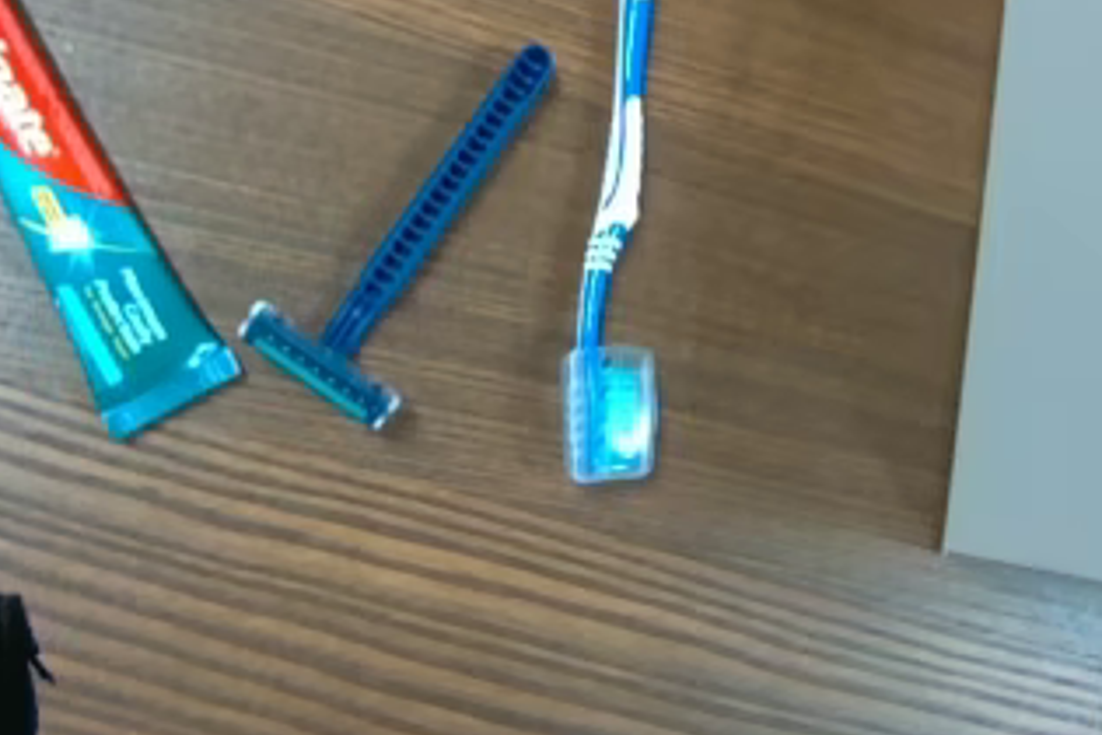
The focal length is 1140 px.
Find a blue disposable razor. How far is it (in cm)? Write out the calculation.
Position in the image: (316, 358)
Edge pixels: (308, 382), (542, 51)
Span in the image = sqrt((542 - 308)^2 + (382 - 51)^2) = 405 px
True span ≈ 11.1 cm
Distance = focal length * true span / span in the image = 1140 * 11.1 / 405 = 31.2 cm
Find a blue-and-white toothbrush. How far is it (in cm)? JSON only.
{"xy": [610, 369], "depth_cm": 31.4}
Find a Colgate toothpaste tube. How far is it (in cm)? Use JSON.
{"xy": [152, 351], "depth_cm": 28.3}
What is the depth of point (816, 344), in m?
0.337
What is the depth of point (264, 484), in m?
0.292
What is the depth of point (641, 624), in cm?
31.1
